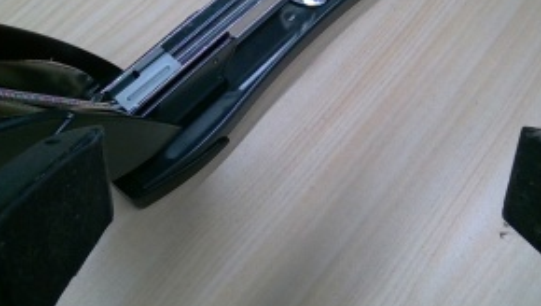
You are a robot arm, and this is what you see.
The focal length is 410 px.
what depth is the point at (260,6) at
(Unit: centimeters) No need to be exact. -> 17
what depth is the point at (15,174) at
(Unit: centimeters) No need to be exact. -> 7
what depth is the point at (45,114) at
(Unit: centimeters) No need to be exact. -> 9
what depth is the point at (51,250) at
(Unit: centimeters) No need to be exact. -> 7
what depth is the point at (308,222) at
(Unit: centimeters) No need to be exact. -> 18
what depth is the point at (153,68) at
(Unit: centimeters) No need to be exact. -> 16
